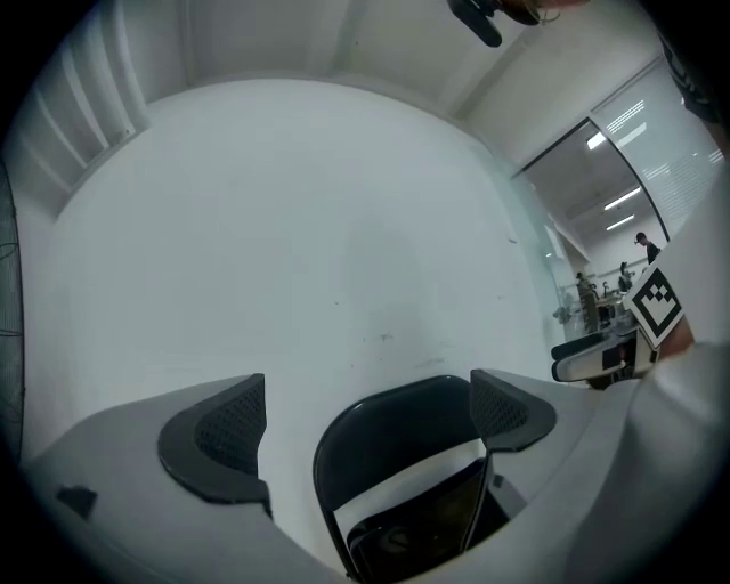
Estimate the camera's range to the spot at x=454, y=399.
35.1 cm
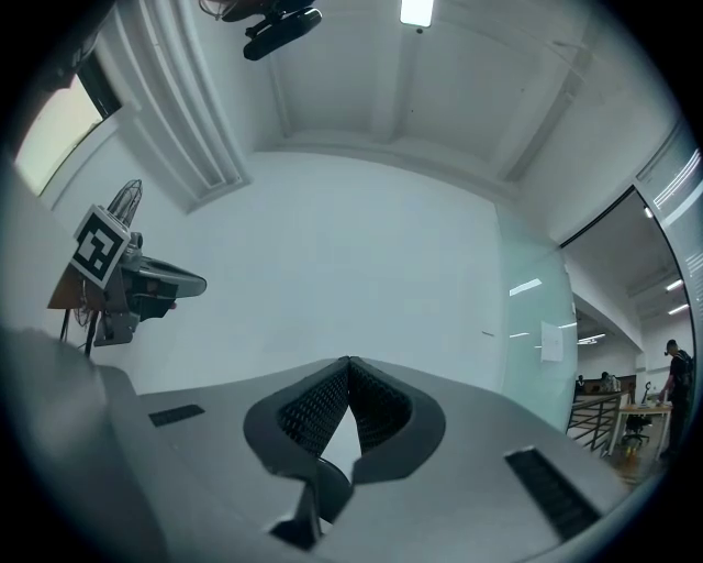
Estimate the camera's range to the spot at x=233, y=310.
76.4 cm
